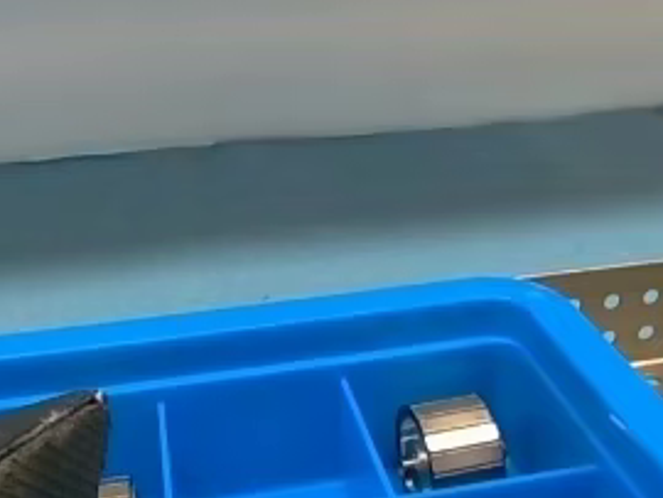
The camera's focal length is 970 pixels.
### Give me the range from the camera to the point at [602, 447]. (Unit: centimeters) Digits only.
24.4

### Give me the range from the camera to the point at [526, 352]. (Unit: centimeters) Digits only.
28.7

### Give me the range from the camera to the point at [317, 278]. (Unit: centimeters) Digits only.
47.6

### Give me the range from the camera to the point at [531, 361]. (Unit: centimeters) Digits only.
28.2

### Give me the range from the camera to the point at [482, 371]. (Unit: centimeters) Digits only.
29.3

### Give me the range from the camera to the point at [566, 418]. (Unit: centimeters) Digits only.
26.1

